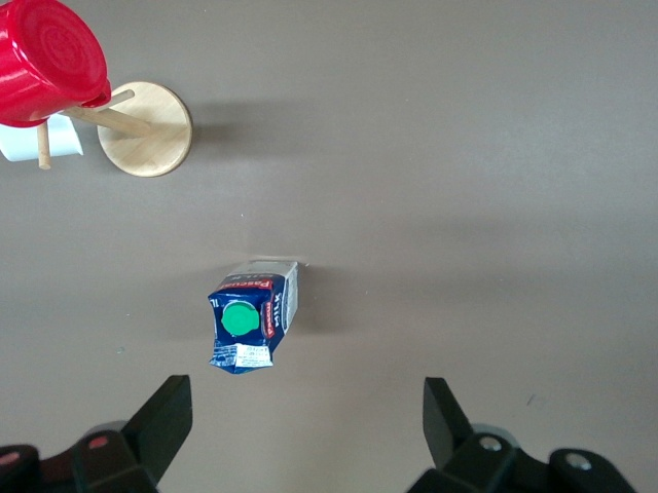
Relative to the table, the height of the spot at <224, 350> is 8 in.
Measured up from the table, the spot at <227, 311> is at 8 in.
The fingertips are 16 in off the table.
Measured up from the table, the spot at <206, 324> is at 0 in.
